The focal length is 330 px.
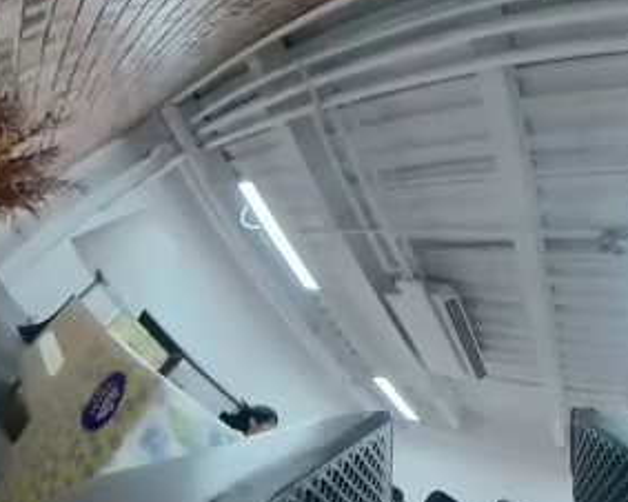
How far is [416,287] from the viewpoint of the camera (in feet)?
8.97

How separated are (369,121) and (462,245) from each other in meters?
1.21

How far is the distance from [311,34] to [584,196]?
7.209 ft

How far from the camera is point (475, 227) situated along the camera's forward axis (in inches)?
89.92

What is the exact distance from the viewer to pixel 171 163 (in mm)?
3264

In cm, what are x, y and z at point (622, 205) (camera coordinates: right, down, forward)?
(180.4, -27.5, 141.0)

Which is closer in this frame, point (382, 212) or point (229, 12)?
point (229, 12)

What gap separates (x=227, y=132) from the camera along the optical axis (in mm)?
3002

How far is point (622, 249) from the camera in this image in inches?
59.33

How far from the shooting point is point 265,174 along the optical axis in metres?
3.50

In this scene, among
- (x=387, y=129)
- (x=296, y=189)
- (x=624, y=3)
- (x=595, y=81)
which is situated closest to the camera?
(x=624, y=3)

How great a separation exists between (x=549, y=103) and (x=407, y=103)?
3.111 feet

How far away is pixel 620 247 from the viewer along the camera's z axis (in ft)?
4.98

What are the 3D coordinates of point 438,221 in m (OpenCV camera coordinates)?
(0.942, -0.234, 2.486)

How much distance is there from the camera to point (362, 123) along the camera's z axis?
243.1 cm

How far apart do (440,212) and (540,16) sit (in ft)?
5.29

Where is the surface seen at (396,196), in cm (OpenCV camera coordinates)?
(63.0, -43.6, 262.0)

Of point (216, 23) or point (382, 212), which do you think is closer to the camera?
point (216, 23)

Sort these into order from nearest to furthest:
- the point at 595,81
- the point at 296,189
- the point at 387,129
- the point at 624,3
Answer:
the point at 624,3 < the point at 595,81 < the point at 387,129 < the point at 296,189

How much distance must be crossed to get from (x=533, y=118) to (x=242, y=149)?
108.97 inches

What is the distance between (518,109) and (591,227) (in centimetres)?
95.0

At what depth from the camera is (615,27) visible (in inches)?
35.46
